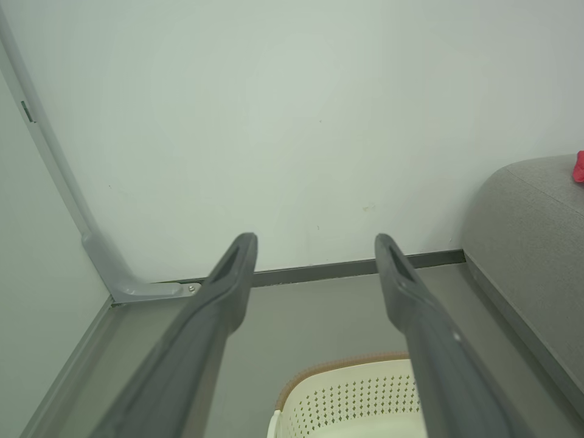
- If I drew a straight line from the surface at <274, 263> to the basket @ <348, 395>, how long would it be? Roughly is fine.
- 39 cm
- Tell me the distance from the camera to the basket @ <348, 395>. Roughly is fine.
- 46 cm
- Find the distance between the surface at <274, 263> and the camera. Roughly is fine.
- 78 cm
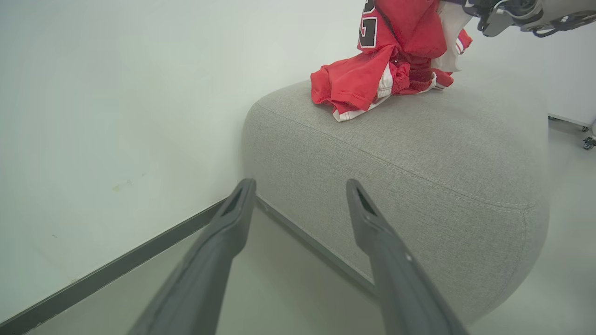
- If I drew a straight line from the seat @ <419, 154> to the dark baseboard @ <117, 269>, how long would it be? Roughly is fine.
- 64 cm
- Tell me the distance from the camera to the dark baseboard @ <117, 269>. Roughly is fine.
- 47 cm
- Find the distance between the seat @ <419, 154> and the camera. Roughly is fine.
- 32 cm
